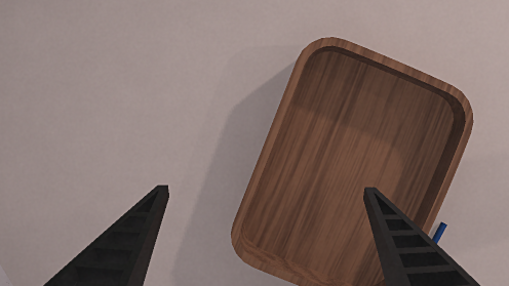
The along-axis distance from the fingertips to the tray near column 340, row 154 works out to 0.115 m.
The lateral offset of the tray near column 340, row 154 from the gripper fingertips is 0.050 m right.
